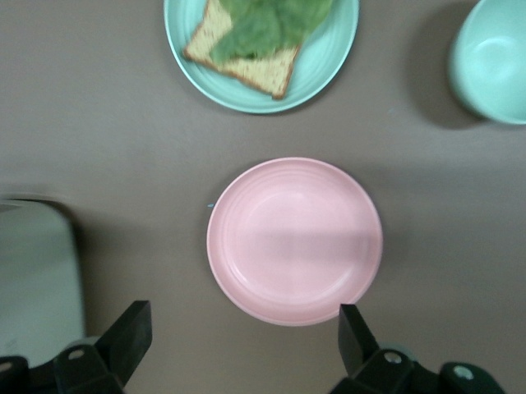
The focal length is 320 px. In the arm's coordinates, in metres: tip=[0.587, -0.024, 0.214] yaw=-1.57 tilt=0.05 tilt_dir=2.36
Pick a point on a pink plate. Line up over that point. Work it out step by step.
Pink plate: at (294, 238)
Going straight down, the gripper lands at: (264, 229)
Error right in the picture: about 0.036 m
Error up in the picture: about -0.012 m
Picture right, in the arm's axes = (cos(yaw), sin(yaw)) = (cos(-1.57), sin(-1.57)) = (0.001, -1.000)
Picture up, in the arm's axes = (-sin(yaw), cos(yaw)) = (1.000, 0.001)
Move = error right * picture right + error up * picture up = 0.036 * (0.001, -1.000) + (-0.012) * (1.000, 0.001) = (-0.012, -0.036) m
Target = tip + move = (0.587, -0.024) + (-0.012, -0.036) = (0.575, -0.060) m
Distance to move = sqrt((-0.012)^2 + (-0.036)^2) = 0.038 m
Lined up already (within 0.02 m)? 0.038 >= 0.02, so no
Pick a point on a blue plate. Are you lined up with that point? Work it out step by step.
Blue plate: at (324, 52)
Going straight down, the gripper lands at: (264, 229)
Error right in the picture: about 0.069 m
Error up in the picture: about 0.198 m
Picture right, in the arm's axes = (cos(yaw), sin(yaw)) = (cos(-1.57), sin(-1.57)) = (0.001, -1.000)
Picture up, in the arm's axes = (-sin(yaw), cos(yaw)) = (1.000, 0.001)
Move = error right * picture right + error up * picture up = 0.069 * (0.001, -1.000) + 0.198 * (1.000, 0.001) = (0.198, -0.069) m
Target = tip + move = (0.587, -0.024) + (0.198, -0.069) = (0.785, -0.093) m
Distance to move = sqrt(0.198^2 + (-0.069)^2) = 0.210 m
Lined up (within 0.02 m)? 0.210 >= 0.02, so no
